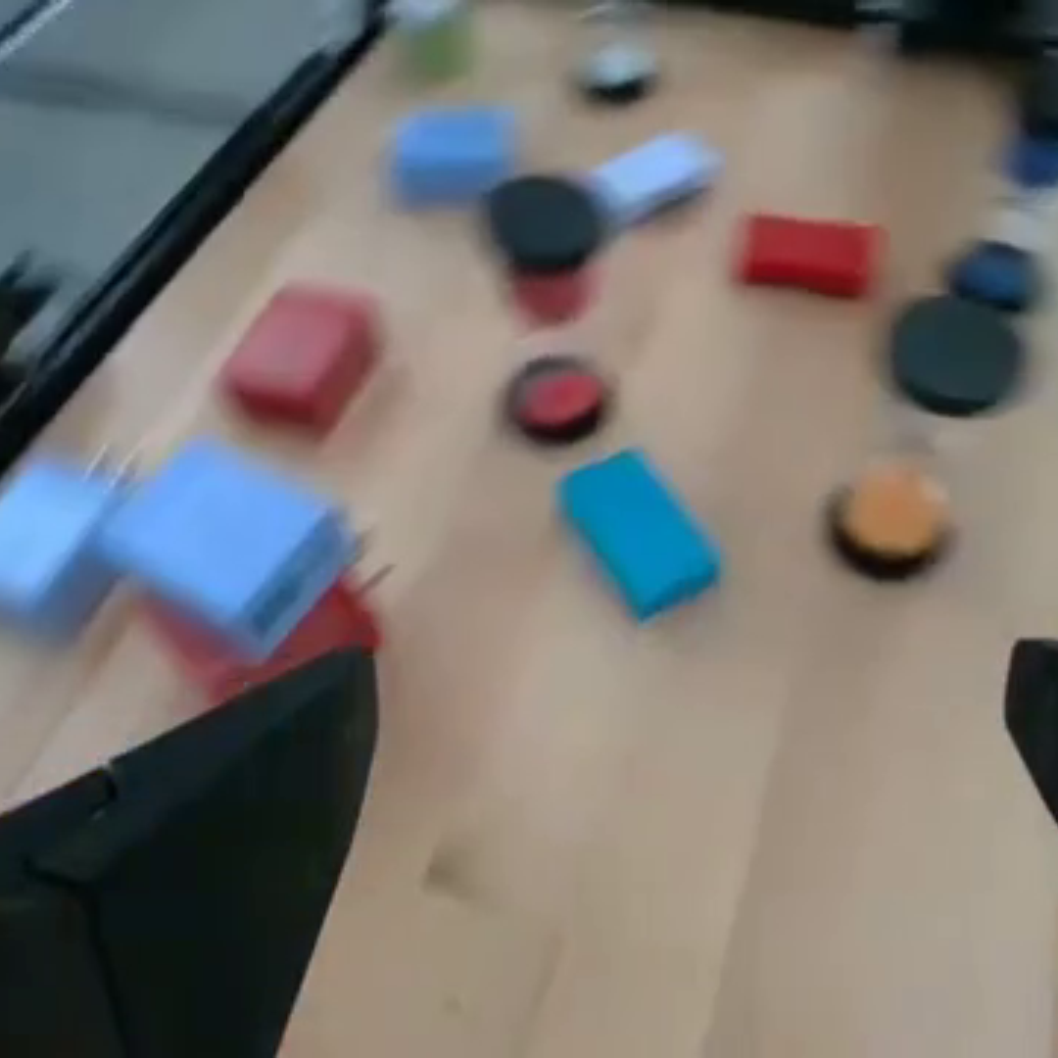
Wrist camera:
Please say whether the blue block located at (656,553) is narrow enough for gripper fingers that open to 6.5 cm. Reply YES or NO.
YES

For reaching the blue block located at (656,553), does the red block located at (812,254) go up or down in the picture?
down

